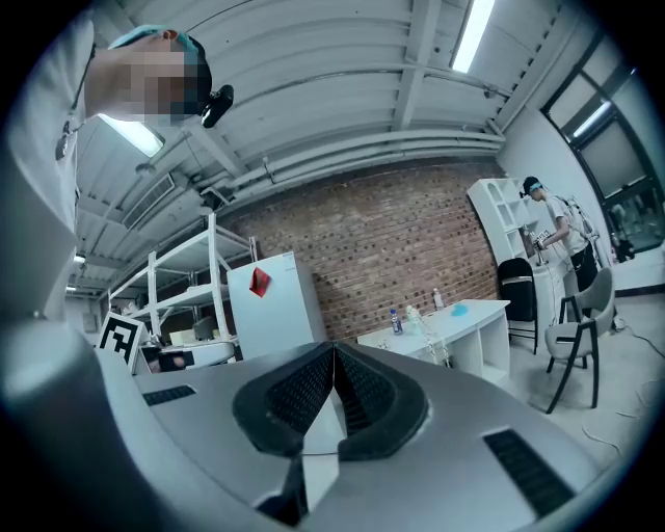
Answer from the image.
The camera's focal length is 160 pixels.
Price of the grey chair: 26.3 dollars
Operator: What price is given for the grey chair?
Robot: The price given for the grey chair is 26.3 dollars.
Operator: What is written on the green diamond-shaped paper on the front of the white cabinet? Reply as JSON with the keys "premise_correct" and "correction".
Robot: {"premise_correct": false, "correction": "The diamond-shaped paper on the white cabinet is red, not green, and any writing on it can't be read clearly."}
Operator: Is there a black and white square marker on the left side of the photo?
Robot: Yes, there is a black and white square marker on the left.
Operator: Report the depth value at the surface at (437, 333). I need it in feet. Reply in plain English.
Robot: 3.0 feet or so.
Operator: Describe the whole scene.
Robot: A wide, round fisheye view shows a room with a brick wall, a white ceiling with beams and pipes, and bright strip lights. There are white shelves, a white cabinet, tables and chairs, with dark gripper jaws in the foreground. One person is close to the camera on the left, and another stands working at the far right.
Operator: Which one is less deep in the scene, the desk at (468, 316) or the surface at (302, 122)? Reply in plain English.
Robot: The desk at (468, 316) is closer.
